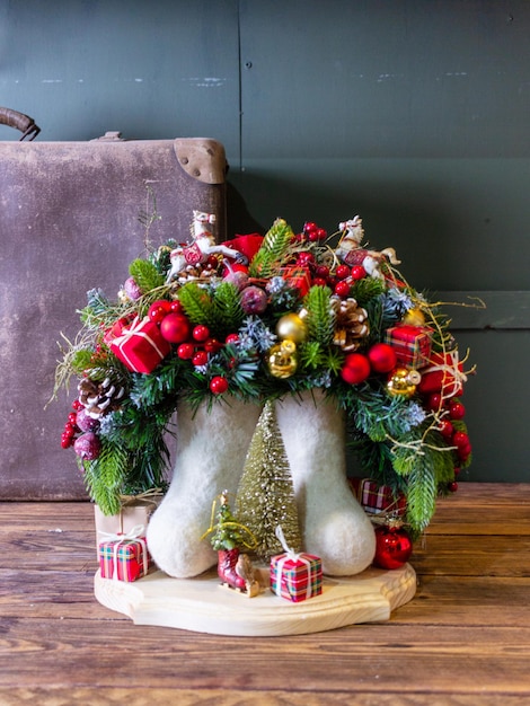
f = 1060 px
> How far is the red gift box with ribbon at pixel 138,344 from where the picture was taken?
The depth of the red gift box with ribbon at pixel 138,344 is 1014 mm.
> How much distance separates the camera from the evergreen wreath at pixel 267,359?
The distance from the camera to the evergreen wreath at pixel 267,359 is 1023 mm.
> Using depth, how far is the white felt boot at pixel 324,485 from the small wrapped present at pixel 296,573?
The actual distance between the white felt boot at pixel 324,485 and the small wrapped present at pixel 296,573 is close to 106 mm.
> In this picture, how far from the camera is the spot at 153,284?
By my estimate, the spot at 153,284 is 1079 mm from the camera.
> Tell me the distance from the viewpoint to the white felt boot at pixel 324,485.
The camera sees the white felt boot at pixel 324,485 at a depth of 1071 mm.
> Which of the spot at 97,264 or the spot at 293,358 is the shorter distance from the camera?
Of the spot at 97,264 and the spot at 293,358, the camera is closer to the spot at 293,358.
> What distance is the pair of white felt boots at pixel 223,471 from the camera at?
In this image, the depth of the pair of white felt boots at pixel 223,471 is roughly 1076 mm.
